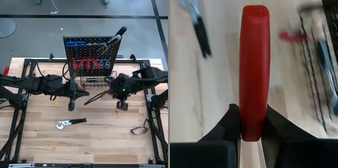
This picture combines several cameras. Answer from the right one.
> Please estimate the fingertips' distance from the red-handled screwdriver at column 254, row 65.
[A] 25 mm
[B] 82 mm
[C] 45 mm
C
